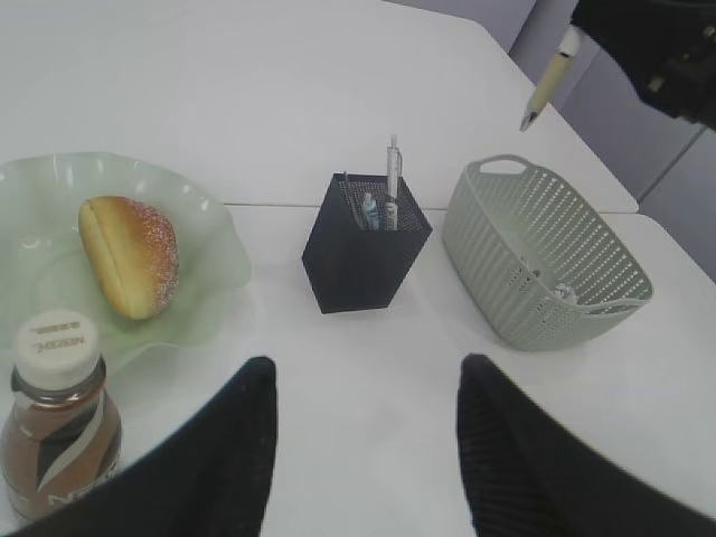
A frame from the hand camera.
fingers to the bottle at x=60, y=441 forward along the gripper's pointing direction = 0.106 m
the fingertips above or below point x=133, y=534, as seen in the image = Above
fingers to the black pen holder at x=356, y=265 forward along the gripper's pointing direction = 0.327 m
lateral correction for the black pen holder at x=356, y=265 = Left by 0.007 m
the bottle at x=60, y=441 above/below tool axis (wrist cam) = Down by 0.103 m
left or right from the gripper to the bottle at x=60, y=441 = Left
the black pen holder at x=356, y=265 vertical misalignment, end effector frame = Down by 0.107 m
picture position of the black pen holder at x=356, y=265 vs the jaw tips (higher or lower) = Higher
